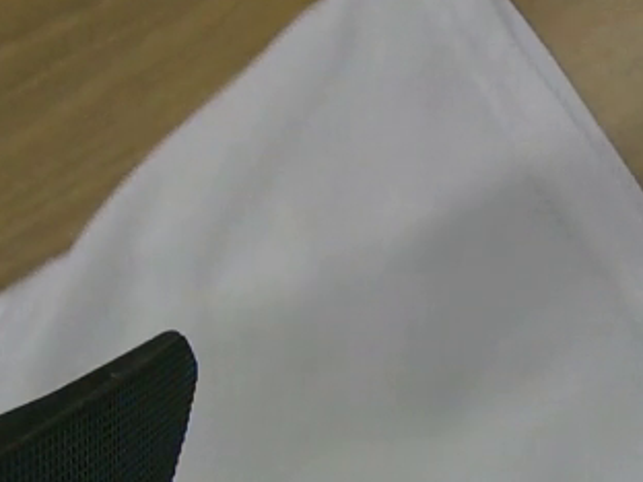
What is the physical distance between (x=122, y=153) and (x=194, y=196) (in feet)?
0.088

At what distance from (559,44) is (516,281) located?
0.070 meters

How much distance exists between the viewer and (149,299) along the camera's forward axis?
0.872ft

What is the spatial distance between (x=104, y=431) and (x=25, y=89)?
18.0 cm

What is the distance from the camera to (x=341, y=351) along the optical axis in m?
0.251

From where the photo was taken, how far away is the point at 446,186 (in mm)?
239

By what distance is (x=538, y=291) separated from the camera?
0.767 ft

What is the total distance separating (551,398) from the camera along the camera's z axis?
9.26 inches

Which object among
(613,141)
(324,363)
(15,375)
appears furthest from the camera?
(15,375)

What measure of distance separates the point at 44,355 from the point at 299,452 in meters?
0.089

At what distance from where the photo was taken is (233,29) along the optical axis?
253 millimetres

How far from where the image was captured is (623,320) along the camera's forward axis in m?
0.228

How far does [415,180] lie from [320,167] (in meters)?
0.029

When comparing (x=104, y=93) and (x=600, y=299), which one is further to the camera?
(x=104, y=93)

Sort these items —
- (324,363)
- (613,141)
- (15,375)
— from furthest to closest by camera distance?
(15,375) > (324,363) > (613,141)

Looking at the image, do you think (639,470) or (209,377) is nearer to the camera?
(639,470)

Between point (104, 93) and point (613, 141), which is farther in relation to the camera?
point (104, 93)

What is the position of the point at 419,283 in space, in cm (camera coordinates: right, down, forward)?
(3.0, 1.3, 24.3)

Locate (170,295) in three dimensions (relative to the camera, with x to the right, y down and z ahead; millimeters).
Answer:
(-46, 17, 264)

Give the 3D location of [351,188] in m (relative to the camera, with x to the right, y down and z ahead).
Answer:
(0.010, -0.016, 0.246)

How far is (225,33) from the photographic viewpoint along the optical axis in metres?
0.253

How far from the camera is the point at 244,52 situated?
0.252m

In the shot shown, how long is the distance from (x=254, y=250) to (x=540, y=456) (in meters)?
0.108
